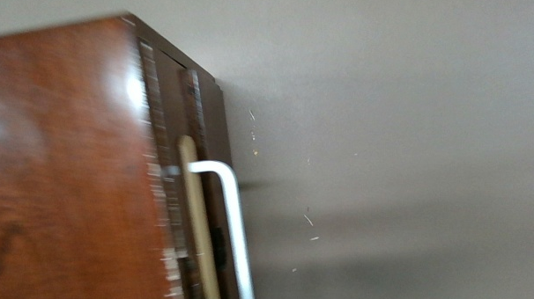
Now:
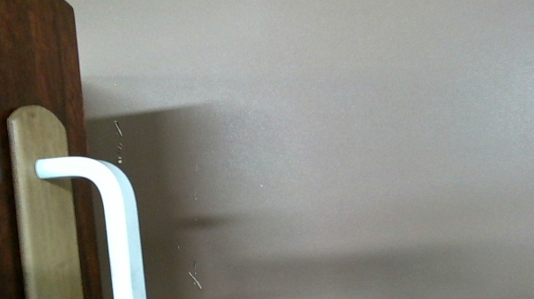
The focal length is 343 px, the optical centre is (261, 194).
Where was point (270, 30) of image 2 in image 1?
[363, 40]
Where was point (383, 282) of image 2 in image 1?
[439, 218]
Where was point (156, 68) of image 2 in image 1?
[278, 70]
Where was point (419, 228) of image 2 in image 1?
[465, 180]
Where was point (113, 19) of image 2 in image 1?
[244, 33]
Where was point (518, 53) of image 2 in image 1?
out of view
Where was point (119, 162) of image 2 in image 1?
[253, 139]
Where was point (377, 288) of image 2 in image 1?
[435, 222]
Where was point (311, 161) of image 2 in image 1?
[391, 135]
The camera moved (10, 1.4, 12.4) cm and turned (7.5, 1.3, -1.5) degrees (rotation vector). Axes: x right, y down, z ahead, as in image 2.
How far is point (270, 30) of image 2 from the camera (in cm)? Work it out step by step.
Same point in image 1: (363, 40)
Lens distortion: small
With the camera's turn undone = (363, 40) rotated by (-7.5, -1.3, 1.5) degrees = (353, 94)
Parallax in x = 353 - 270 = 83 px
Pixels from centre = 353 - 261 = 92 px
Depth = (focal length × move right - pixels from centre × move ahead) / parallax = (343 × 10 - 92 × 12.4) / 83 = (3430 - 1140.8) / 83 = 2289.2 / 83 = 27.6 cm
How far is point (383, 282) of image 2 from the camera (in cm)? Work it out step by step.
Same point in image 1: (439, 218)
Lens distortion: small
With the camera's turn undone = (439, 218) rotated by (-7.5, -1.3, 1.5) degrees = (431, 268)
Parallax in x = 431 - 383 = 48 px
Pixels from centre = 431 - 261 = 170 px
Depth = (focal length × move right - pixels from centre × move ahead) / parallax = (343 × 10 - 170 × 12.4) / 48 = (3430 - 2108) / 48 = 1322 / 48 = 27.5 cm
